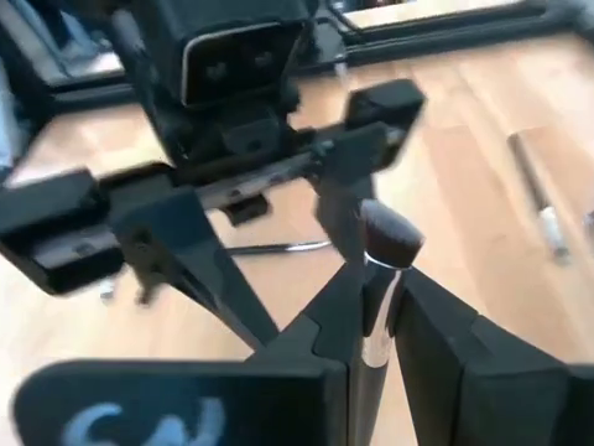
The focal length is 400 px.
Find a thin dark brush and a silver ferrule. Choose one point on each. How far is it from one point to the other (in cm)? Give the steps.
Thin dark brush: pixel (394, 237), depth ≈ 9.0 cm
Silver ferrule: pixel (383, 290), depth ≈ 9.4 cm
Gap across the image ≈ 1.3 cm
Depth gap = 9.4 − 9.0 = 0.4 cm
Distance = √(gap across the image² + depth gap²) = √(1.3² + 0.4²) = 1.4 cm
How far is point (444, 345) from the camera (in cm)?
6.5
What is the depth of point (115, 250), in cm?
17.0
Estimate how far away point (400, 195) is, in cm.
35.1
